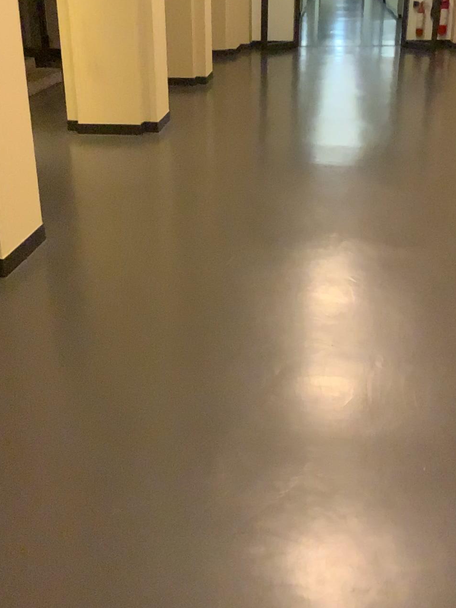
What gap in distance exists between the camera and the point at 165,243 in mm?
3959

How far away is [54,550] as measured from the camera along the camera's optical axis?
1962 millimetres

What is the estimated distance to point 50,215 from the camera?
439 cm

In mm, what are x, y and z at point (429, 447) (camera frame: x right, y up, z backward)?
(617, -437, -2360)

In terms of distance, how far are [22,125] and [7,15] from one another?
52 cm

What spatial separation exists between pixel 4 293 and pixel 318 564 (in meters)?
2.03

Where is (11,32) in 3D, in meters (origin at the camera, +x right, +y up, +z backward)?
(-1.02, 1.28, -3.49)

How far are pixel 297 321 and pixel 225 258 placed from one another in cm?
77

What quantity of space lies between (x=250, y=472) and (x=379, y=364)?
792 millimetres

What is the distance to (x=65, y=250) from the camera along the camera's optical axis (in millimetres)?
3868

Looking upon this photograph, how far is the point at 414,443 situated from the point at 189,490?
720mm

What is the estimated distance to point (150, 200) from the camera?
4.61m

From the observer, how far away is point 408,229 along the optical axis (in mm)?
4150

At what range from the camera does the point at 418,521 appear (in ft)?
6.75

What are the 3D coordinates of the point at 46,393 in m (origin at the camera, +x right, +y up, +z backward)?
(-0.63, -0.31, -2.64)

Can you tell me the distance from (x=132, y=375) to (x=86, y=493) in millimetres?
646

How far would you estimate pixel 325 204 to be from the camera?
178 inches

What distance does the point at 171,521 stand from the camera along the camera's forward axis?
2.06 meters
